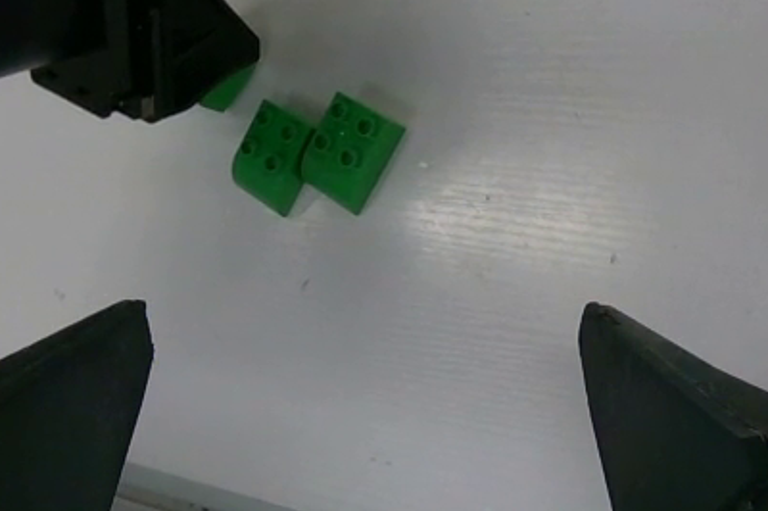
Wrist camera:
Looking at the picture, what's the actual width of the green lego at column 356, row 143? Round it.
about 4 cm
